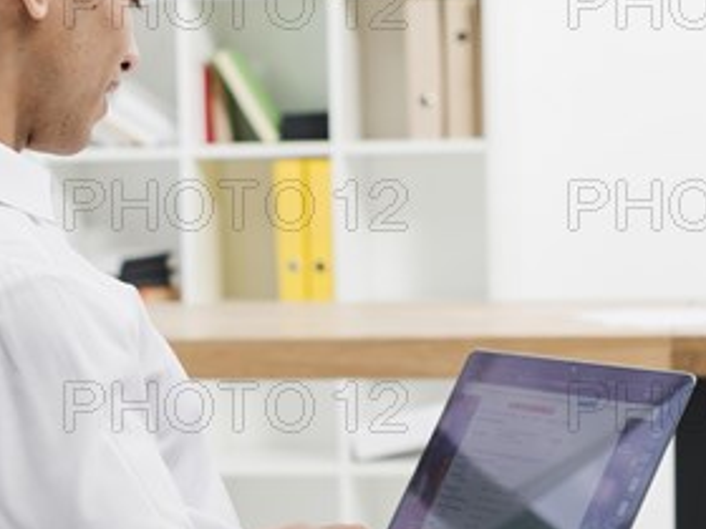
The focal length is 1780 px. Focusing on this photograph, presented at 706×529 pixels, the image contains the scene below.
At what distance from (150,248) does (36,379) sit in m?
3.31

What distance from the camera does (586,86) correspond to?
4.20 m

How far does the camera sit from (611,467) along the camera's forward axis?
149cm

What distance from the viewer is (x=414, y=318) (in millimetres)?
2405

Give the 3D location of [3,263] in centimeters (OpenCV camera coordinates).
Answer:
(-21, 0, 107)

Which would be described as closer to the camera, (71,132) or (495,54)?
(71,132)

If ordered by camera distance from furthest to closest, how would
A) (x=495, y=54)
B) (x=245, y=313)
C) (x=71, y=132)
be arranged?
(x=495, y=54) > (x=245, y=313) > (x=71, y=132)

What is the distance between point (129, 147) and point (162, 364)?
2.94m

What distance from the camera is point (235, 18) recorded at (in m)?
4.24

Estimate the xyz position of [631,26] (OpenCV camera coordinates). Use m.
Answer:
(0.66, -0.56, 4.20)

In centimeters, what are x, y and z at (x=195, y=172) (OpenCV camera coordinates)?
(-36, -21, 408)

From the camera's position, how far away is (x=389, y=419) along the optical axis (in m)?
4.14

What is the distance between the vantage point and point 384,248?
4.27 meters

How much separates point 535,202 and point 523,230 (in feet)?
0.24

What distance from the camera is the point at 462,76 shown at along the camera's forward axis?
4.01m

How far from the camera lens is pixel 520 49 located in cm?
421

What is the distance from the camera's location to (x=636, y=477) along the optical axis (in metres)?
1.46

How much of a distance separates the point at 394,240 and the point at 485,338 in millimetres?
2154

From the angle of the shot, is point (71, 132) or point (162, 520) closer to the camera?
point (162, 520)

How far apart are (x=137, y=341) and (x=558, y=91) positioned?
3.16 metres

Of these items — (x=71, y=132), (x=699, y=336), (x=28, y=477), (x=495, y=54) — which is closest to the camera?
(x=28, y=477)

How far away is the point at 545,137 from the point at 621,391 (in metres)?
2.75
